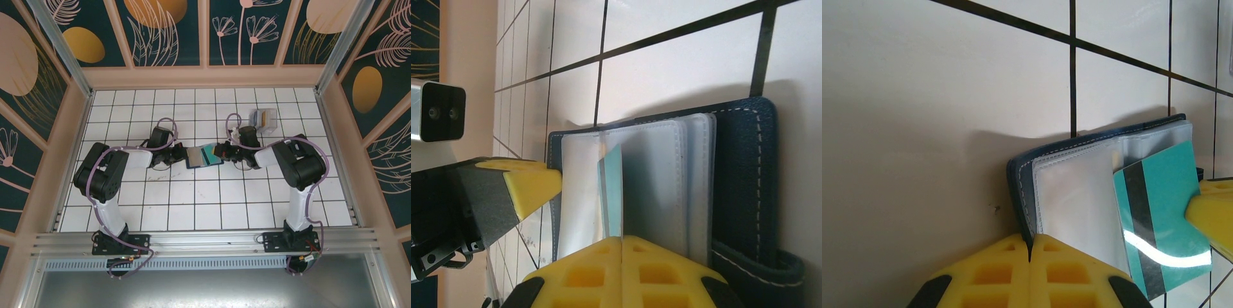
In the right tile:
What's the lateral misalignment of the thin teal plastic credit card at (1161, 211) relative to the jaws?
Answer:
right: 7.3 centimetres
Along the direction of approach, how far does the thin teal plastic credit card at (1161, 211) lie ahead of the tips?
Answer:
about 4.2 centimetres
